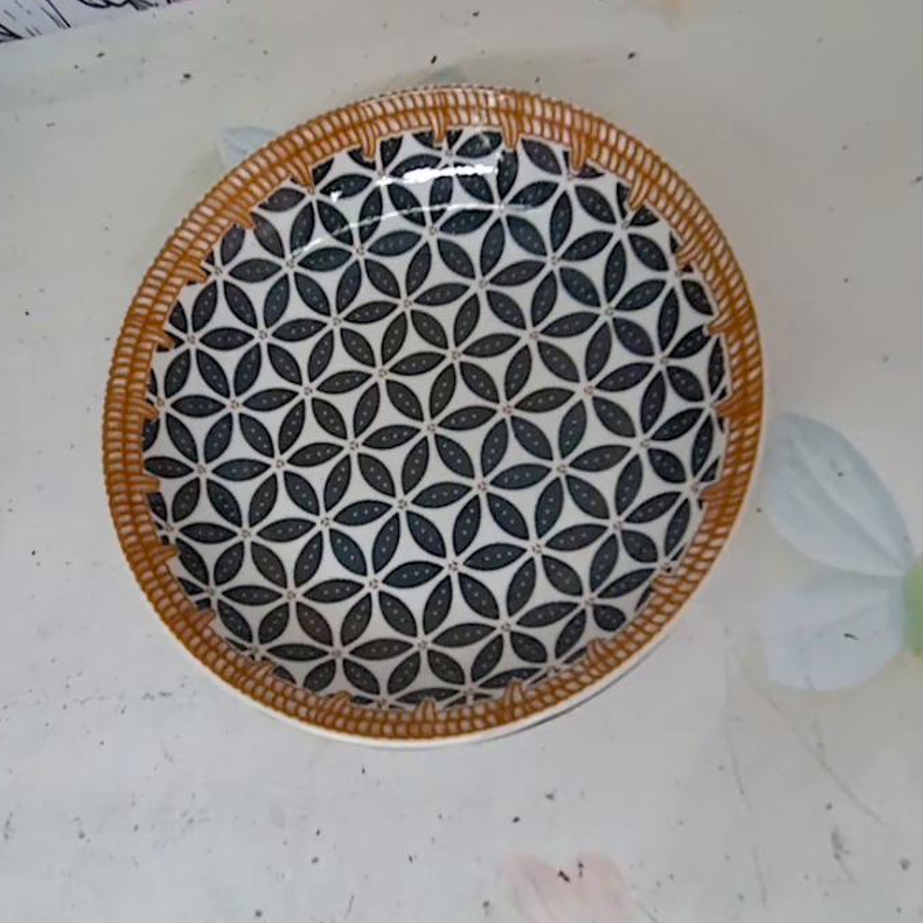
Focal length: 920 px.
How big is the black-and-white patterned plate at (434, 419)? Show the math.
Physical size ≈ 20.0 cm
Edges: (214, 673), (654, 153)
Size in pixels = √((654 - 214)² + (673 - 153)²) = 681 px
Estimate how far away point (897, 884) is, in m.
0.256
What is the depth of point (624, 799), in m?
0.277
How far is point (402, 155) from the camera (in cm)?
32.0
